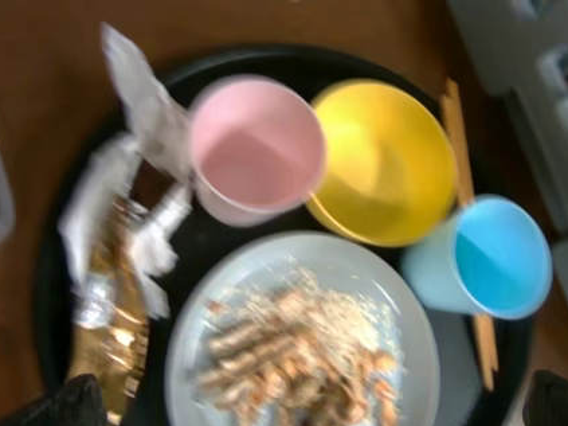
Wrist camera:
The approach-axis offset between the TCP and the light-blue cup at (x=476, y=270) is 0.221 m.
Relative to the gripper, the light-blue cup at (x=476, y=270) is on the right.
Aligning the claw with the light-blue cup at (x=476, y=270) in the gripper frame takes 0.122 m to the right and 0.095 m down.
